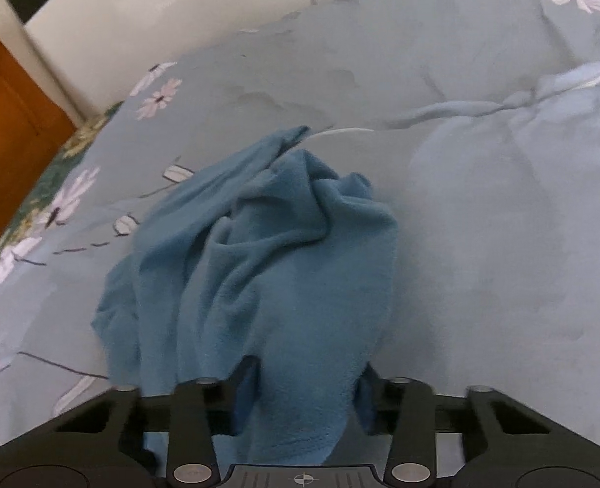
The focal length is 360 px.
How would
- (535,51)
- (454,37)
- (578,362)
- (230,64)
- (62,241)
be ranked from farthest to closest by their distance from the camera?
(230,64), (62,241), (454,37), (535,51), (578,362)

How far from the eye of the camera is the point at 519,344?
0.128m

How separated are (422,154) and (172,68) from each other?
0.800 meters

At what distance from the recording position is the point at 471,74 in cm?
28.3

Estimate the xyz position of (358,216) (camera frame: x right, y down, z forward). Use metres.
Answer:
(0.024, -0.012, 0.154)

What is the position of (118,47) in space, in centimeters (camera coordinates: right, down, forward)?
(-66.0, -74.1, 109.8)

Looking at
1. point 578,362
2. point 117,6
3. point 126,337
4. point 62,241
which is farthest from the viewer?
point 117,6

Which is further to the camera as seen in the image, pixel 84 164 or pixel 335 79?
pixel 84 164

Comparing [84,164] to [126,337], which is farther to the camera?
[84,164]

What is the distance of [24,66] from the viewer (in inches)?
38.87

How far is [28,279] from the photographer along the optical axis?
0.366m

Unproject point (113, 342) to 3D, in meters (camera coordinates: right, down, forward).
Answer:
(-0.118, 0.060, 0.204)

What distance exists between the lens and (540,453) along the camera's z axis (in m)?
0.051

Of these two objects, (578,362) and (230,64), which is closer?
(578,362)

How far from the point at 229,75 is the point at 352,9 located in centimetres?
24.5

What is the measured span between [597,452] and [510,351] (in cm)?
8.6

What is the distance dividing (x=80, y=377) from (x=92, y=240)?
0.573 feet

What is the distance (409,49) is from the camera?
1.141 feet

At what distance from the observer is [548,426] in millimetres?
60

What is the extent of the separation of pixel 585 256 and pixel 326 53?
0.400 m

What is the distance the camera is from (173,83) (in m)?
0.684

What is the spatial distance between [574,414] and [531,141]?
0.534 feet

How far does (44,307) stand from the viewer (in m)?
0.310
